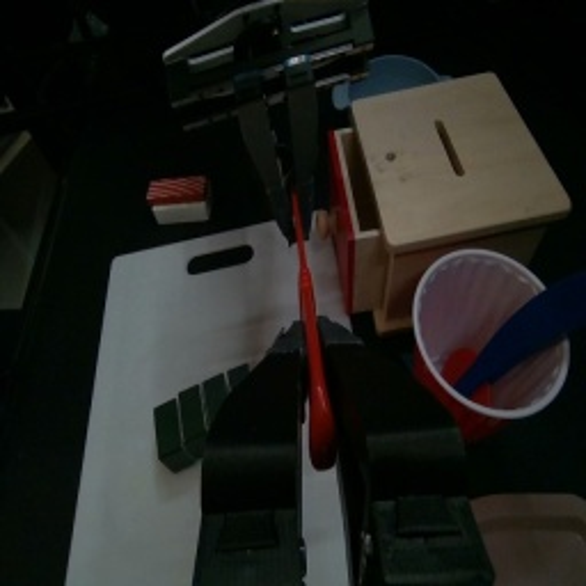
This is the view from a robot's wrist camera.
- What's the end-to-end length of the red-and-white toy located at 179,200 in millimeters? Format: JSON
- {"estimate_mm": 75}
